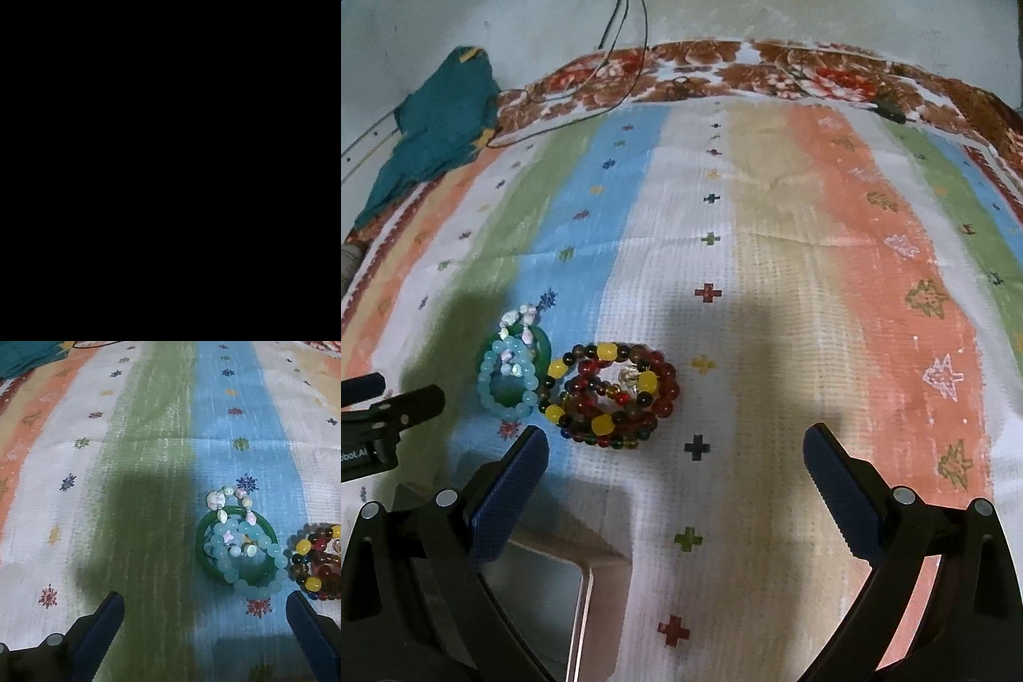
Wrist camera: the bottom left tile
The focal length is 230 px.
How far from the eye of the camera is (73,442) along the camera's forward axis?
26.2 cm

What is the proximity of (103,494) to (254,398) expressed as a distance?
0.24 m

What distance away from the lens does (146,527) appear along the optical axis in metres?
0.20

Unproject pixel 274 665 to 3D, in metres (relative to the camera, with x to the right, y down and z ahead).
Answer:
(0.079, 0.122, 0.137)

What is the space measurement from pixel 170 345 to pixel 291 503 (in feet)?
1.32

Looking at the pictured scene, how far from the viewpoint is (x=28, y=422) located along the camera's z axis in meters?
0.31

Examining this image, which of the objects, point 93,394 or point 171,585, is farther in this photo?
point 93,394

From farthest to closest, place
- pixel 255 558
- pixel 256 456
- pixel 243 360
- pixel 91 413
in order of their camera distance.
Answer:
pixel 243 360, pixel 91 413, pixel 256 456, pixel 255 558

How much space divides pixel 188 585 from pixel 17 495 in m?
0.23

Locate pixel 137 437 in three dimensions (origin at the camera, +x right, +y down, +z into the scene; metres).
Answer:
(-0.039, -0.087, 0.257)

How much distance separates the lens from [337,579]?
15.2 cm

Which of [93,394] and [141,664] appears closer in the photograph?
[141,664]

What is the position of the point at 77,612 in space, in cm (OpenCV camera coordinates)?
(-8.1, 8.2, 16.7)

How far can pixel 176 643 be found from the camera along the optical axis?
0.15 metres

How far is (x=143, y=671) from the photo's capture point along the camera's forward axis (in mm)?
142

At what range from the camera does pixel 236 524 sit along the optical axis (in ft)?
0.65

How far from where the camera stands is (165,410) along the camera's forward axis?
10.96 inches

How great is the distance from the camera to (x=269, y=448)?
9.27 inches

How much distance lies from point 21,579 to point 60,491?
0.10 metres

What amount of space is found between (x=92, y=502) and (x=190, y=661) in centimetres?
16.8

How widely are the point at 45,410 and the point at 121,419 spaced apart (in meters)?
0.16

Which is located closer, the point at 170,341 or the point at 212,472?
the point at 212,472

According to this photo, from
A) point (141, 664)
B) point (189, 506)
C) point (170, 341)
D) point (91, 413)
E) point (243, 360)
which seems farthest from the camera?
point (170, 341)
